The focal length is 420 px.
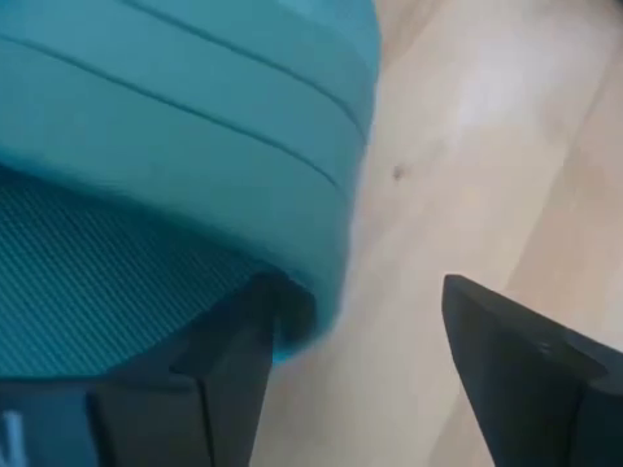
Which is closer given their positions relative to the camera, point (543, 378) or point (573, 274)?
point (543, 378)

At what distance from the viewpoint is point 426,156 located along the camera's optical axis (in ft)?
0.578

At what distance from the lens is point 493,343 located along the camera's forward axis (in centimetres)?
8.0

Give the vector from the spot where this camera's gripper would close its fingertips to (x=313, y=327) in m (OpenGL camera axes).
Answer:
(-0.011, -0.007, -0.004)

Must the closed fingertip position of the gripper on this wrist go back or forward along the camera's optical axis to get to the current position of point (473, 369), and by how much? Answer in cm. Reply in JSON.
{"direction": "back", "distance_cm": 2.0}

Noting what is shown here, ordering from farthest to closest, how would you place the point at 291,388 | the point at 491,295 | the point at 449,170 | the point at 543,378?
1. the point at 449,170
2. the point at 291,388
3. the point at 491,295
4. the point at 543,378

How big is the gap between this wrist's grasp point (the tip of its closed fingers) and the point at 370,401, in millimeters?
51

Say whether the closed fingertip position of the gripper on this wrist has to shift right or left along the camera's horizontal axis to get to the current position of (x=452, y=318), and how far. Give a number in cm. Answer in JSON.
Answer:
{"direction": "right", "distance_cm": 2.2}

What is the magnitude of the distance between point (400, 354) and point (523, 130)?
0.127 meters

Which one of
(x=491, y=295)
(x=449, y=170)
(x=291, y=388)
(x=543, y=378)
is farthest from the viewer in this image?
(x=449, y=170)

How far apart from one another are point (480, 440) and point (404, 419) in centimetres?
3.3

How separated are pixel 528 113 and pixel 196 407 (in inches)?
8.19

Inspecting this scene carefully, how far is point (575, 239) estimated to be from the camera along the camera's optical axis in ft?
0.639

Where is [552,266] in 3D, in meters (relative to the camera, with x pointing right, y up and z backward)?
(0.107, -0.015, -0.185)

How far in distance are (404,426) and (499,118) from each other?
14.3 cm

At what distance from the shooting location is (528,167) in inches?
7.71

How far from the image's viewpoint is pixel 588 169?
0.692 feet

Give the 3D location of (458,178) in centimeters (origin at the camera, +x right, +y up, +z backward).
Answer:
(6.3, 2.4, -17.9)

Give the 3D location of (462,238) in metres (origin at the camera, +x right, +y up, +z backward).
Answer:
(0.062, -0.002, -0.172)

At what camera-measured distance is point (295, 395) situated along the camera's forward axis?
13.5 centimetres

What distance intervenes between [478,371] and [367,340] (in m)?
0.063

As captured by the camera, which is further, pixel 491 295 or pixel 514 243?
pixel 514 243

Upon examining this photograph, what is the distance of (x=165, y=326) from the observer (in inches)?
4.31

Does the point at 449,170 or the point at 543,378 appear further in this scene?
the point at 449,170

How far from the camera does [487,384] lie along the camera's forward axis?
0.084 metres

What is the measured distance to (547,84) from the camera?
21.7cm

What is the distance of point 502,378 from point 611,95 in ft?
0.761
